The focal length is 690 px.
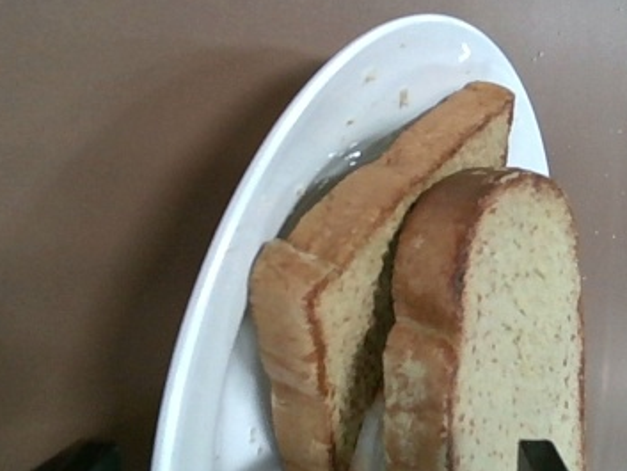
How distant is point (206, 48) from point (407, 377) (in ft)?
0.299

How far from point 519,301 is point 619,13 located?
0.387 m

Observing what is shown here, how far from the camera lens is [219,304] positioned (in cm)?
13.0

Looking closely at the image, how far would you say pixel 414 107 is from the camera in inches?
8.06

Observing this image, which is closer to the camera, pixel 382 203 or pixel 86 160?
pixel 86 160

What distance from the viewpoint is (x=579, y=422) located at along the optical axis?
237mm

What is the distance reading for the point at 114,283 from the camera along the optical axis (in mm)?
151

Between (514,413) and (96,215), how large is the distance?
0.400ft

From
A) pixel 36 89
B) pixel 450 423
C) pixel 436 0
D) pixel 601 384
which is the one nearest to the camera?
pixel 36 89

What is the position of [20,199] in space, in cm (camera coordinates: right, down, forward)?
(-5.5, -0.7, 13.2)

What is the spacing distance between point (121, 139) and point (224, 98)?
0.108 ft

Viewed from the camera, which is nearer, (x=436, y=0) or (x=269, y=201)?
(x=269, y=201)

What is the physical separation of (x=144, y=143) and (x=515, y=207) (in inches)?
3.93

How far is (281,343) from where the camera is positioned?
0.155 meters

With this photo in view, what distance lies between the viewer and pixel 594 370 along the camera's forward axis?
514 millimetres

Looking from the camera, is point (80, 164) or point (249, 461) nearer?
point (80, 164)

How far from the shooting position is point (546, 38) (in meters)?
0.359

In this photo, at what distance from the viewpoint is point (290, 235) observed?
15.7 cm

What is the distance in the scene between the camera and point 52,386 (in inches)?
5.59

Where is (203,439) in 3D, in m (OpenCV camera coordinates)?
(-0.021, 0.038, 0.134)

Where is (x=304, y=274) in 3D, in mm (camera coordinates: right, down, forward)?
(-2, 8, 144)

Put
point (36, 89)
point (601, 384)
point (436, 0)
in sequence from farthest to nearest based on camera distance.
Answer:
1. point (601, 384)
2. point (436, 0)
3. point (36, 89)
